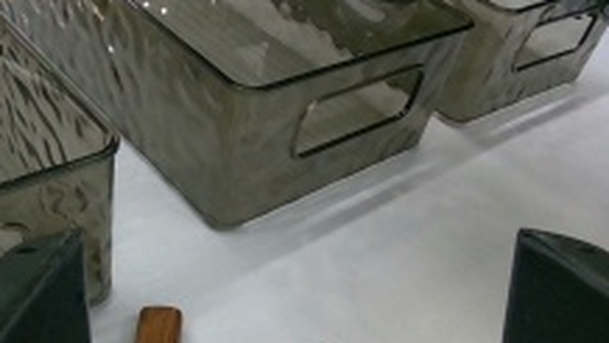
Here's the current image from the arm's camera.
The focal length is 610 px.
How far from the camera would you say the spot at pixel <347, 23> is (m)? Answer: about 0.377 meters
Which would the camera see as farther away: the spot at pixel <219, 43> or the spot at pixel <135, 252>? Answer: the spot at pixel <219, 43>
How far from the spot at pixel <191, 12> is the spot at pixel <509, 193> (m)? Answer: about 0.247 meters
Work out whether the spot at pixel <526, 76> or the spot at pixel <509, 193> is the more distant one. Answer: the spot at pixel <526, 76>
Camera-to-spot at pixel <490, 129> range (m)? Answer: about 0.392 meters
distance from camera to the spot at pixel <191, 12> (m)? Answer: about 0.434 meters
